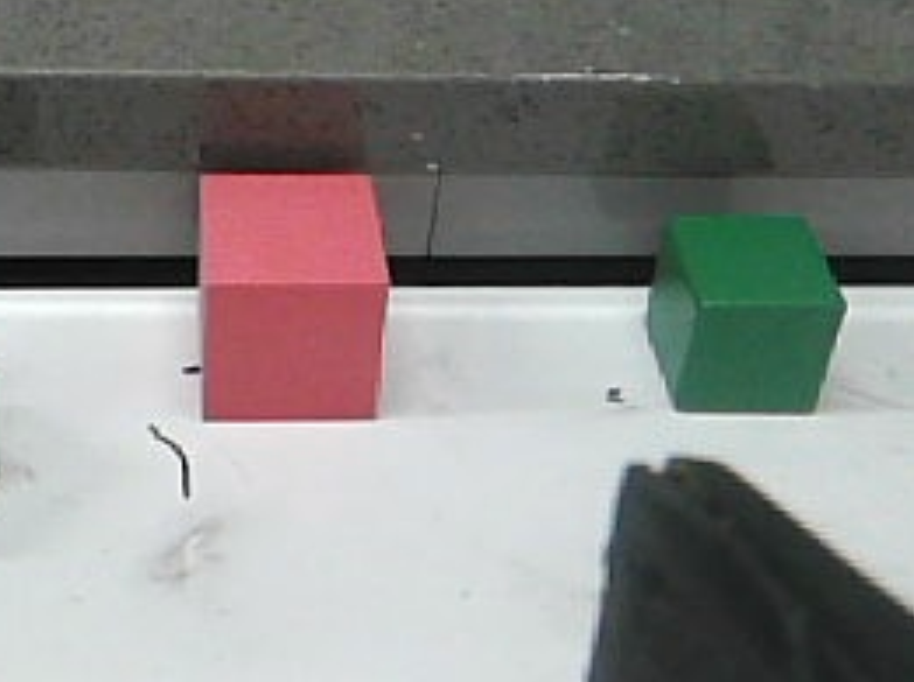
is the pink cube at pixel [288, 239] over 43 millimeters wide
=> yes
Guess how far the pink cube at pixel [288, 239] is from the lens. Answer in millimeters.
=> 558 millimeters
